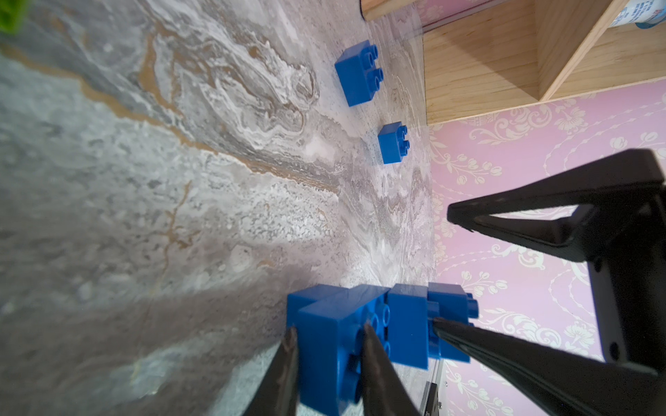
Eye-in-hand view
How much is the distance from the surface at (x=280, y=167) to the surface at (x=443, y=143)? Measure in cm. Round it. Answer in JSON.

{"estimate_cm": 63}

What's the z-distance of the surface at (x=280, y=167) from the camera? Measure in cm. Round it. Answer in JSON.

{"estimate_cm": 12}

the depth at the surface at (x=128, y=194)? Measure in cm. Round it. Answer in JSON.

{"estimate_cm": 6}

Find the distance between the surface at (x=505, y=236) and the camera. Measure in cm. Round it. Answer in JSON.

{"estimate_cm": 14}

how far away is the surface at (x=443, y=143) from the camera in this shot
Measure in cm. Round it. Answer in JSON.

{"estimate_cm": 63}

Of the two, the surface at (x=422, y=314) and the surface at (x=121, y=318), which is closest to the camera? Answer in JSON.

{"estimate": "surface at (x=121, y=318)"}

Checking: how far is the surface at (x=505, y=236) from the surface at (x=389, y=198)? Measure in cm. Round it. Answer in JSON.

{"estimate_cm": 14}

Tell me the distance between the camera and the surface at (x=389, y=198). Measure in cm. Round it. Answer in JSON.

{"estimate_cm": 27}

